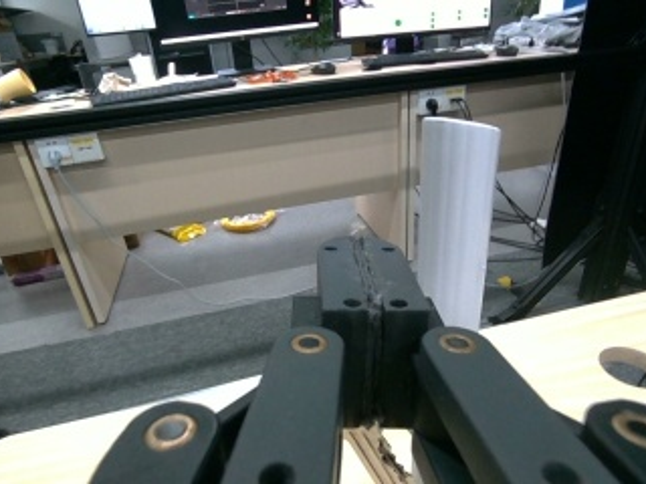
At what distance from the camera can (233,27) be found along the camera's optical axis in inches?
64.94

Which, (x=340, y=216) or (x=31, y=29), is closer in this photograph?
(x=340, y=216)

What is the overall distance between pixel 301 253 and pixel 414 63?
0.914 metres

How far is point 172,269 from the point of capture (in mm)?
1919

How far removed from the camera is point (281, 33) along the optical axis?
1704 mm

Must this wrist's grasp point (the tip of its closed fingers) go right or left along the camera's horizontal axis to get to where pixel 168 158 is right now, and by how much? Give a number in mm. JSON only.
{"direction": "left", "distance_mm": 502}

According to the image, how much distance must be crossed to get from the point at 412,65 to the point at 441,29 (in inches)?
13.87

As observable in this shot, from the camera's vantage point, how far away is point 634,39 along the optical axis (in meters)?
1.069

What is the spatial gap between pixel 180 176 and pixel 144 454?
1.471 metres

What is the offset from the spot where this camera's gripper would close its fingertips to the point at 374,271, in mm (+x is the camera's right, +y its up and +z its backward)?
(2, 1, 17)

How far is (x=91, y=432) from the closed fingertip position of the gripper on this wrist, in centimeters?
34.8

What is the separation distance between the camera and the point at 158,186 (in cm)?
143.1

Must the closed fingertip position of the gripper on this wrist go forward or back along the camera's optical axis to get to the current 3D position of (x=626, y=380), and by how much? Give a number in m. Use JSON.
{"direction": "forward", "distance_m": 0.251}

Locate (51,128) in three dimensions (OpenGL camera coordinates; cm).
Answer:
(-65.7, 27.6, -105.0)

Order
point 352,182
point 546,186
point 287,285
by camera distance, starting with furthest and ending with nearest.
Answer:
point 546,186, point 287,285, point 352,182

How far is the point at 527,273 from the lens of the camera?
1694 millimetres

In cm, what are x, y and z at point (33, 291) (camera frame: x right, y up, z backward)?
(-122.5, -20.9, -183.5)

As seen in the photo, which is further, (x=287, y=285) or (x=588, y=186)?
(x=287, y=285)

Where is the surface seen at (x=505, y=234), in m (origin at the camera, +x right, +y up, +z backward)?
(0.829, 0.032, -1.988)

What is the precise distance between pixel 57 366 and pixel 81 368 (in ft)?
0.293

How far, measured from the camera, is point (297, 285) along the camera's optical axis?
5.716 ft

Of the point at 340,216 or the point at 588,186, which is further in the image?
the point at 340,216

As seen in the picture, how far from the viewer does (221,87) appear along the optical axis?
1271 mm

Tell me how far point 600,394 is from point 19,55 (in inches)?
202.78

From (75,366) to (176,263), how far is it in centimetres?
65.4

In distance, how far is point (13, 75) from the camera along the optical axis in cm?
147.1

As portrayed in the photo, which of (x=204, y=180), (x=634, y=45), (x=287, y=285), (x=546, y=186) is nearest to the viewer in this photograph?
(x=634, y=45)
